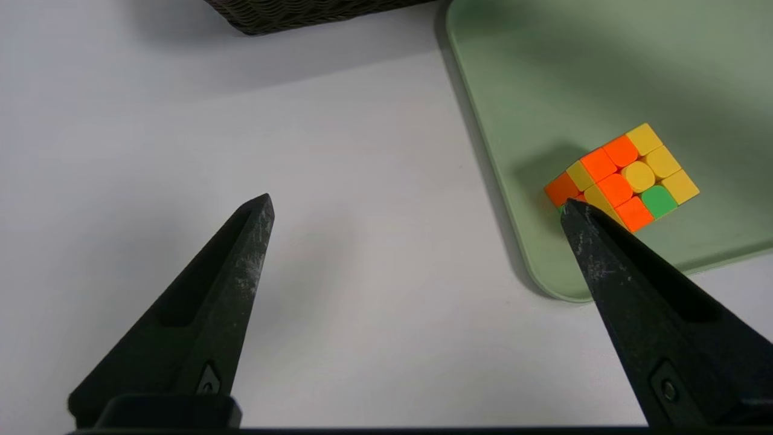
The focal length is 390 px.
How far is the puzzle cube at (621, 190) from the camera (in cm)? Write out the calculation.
Real span ≈ 5.4 cm
Opposite edges: (595, 150), (644, 225)
Apparent span = √((644 - 595)² + (225 - 150)²) = 90 px
Depth = focal length · real span / apparent span = 390 · 5.4 / 90 = 23.4 cm
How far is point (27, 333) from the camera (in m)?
0.266
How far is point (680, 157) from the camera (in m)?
0.301
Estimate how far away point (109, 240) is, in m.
0.283
